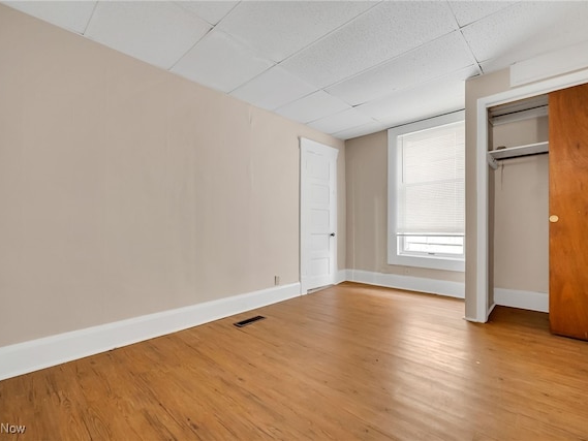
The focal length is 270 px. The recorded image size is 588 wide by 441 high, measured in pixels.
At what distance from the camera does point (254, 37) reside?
2.21m

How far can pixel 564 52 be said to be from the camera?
7.67 ft

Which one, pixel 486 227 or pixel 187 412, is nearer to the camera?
pixel 187 412

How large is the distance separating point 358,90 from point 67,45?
2687mm

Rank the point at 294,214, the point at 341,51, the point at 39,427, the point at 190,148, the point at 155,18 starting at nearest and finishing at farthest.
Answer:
the point at 39,427, the point at 155,18, the point at 341,51, the point at 190,148, the point at 294,214

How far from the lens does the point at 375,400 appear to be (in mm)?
1582

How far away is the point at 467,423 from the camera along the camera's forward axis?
1377 millimetres

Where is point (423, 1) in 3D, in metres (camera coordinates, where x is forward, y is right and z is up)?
(1.85, 0.90, 1.51)

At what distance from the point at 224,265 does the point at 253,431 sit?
76.4 inches

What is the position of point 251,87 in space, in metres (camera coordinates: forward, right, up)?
(3.01, -0.47, 1.49)

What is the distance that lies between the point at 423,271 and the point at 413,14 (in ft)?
10.7

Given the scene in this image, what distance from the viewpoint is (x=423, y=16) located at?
197 centimetres

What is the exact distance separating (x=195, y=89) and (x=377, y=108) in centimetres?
229

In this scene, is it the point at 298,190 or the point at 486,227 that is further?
the point at 298,190

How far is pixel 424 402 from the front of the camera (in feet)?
5.10

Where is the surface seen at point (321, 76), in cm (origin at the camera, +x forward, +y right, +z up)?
(281, 30, 150)

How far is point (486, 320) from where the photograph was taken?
2787 mm

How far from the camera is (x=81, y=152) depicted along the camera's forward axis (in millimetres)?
2200

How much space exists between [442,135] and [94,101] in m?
4.16

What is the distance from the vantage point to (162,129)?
266 centimetres

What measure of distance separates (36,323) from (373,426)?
238 cm

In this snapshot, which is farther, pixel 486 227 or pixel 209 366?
pixel 486 227

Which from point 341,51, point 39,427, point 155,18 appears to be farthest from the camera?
point 341,51
